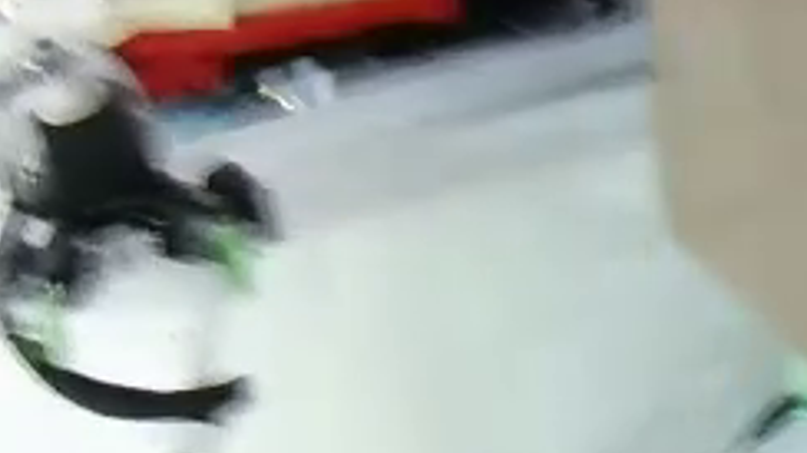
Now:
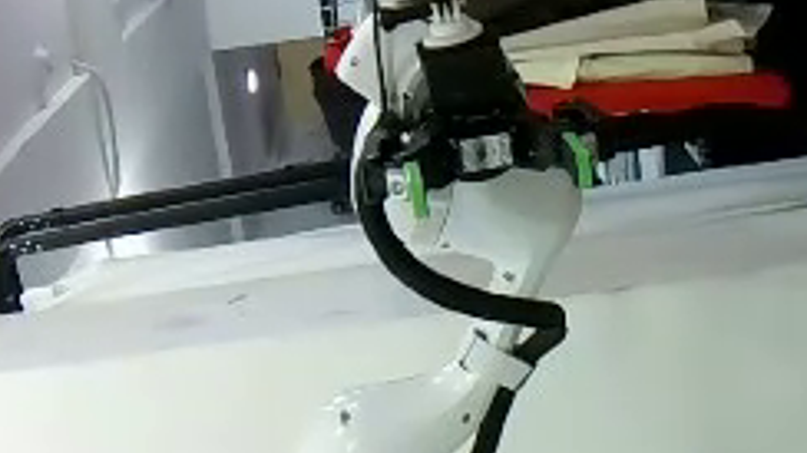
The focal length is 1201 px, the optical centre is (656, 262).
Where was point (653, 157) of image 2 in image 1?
[317, 75]
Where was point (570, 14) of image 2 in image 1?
out of view
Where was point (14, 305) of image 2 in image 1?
out of view
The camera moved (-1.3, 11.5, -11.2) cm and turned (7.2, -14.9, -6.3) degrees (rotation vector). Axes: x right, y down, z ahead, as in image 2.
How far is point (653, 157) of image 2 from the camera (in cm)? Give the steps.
Match in image 1: (317, 75)
Lens distortion: too large to triangulate
Depth ≈ 261.0 cm
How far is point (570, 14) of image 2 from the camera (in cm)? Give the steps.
Match in image 1: out of view, so can't triangulate
Depth ≈ 197.0 cm
